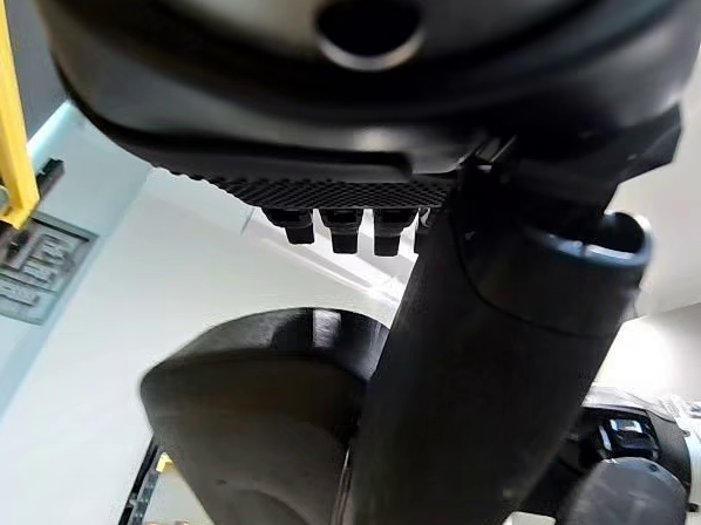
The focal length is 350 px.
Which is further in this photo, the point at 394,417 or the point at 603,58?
the point at 394,417

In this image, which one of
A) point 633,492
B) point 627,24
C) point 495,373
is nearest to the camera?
point 627,24

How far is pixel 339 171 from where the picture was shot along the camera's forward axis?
2.67 inches

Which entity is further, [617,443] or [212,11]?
[617,443]

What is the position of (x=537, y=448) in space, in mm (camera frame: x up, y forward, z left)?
(-39, 70, -39)

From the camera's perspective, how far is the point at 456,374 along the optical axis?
7.0 centimetres

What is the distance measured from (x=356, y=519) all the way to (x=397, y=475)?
3.0cm

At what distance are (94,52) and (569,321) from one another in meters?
0.084

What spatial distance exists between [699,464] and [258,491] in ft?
0.714

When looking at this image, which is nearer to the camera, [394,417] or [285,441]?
[394,417]

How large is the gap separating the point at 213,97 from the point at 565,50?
51mm

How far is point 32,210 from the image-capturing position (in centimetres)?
69.6

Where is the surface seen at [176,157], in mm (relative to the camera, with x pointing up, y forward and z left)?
(19, 68, 32)

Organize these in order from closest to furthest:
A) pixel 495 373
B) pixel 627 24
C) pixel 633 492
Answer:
1. pixel 627 24
2. pixel 495 373
3. pixel 633 492

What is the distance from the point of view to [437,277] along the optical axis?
71 mm

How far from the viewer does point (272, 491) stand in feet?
0.445

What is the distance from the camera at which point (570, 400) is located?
0.223 ft

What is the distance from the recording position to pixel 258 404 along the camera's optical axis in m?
0.123

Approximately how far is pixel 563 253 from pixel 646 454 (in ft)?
0.459

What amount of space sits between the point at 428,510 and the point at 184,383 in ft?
0.323

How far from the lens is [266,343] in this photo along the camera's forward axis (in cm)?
12.6

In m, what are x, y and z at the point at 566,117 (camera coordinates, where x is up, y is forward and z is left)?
(0.022, 0.054, -0.033)

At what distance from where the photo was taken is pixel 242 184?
0.078 meters
